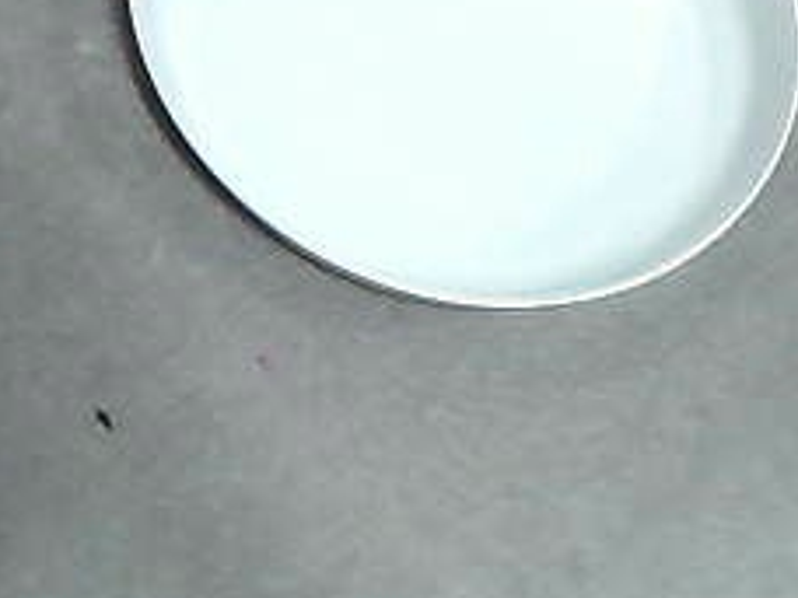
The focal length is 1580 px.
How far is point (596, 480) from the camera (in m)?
0.405
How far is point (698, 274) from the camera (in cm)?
43.0
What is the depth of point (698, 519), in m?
0.406
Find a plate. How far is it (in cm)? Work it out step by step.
Position in the image: (463, 8)
Endpoints: (131, 8), (796, 8)
Span in pixels = 796 - 131 = 665 px
Real span ≈ 18.6 cm
Depth = focal length · real span / span in pixels = 1580 · 18.6 / 665 = 44.2 cm
